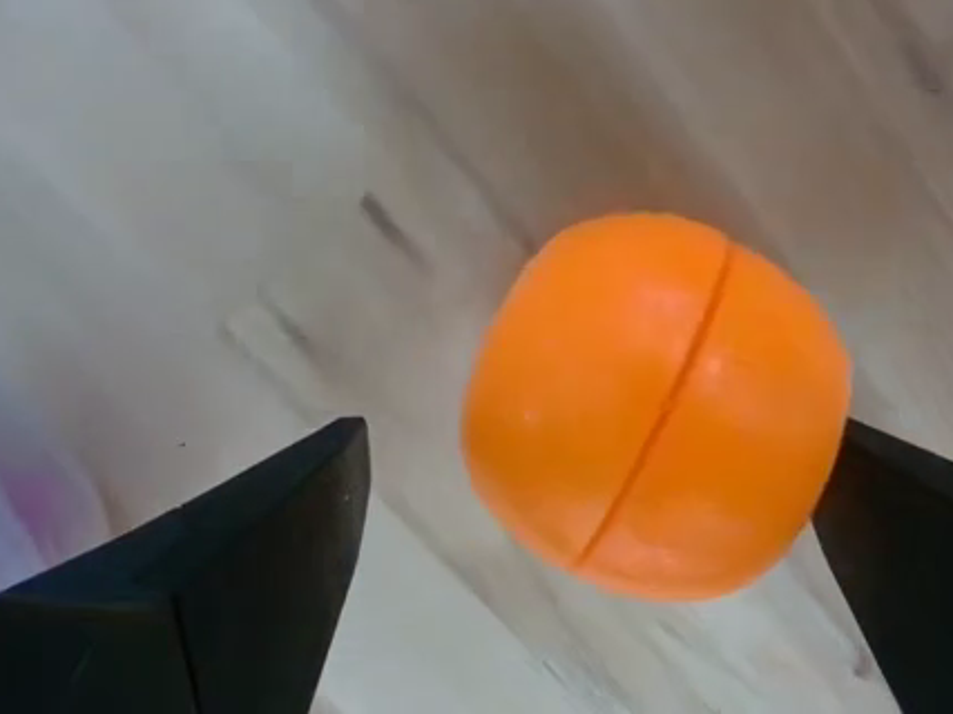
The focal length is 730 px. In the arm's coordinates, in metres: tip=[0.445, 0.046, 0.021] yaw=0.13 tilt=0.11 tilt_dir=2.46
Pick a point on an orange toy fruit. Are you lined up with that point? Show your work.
Orange toy fruit: at (659, 407)
Going straight down, the gripper lands at: (580, 446)
Offset right in the image ≈ 0.009 m
Offset up in the image ≈ 0.016 m
Image right, in the arm's axes = (cos(yaw), sin(yaw)) = (cos(0.13), sin(0.13)) = (0.992, 0.130)
Image up, in the arm's axes = (-sin(yaw), cos(yaw)) = (-0.130, 0.992)
Move = offset right × image right + offset up × image up = 0.009 × (0.992, 0.130) + 0.016 × (-0.130, 0.992) = (0.007, 0.017) m
New position = tip + move = (0.445, 0.046) + (0.007, 0.017) = (0.452, 0.063) m
Distance to move = √(0.007² + 0.017²) = 0.018 m
Lined up (within 0.02 m)? 0.018 < 0.02, so yes
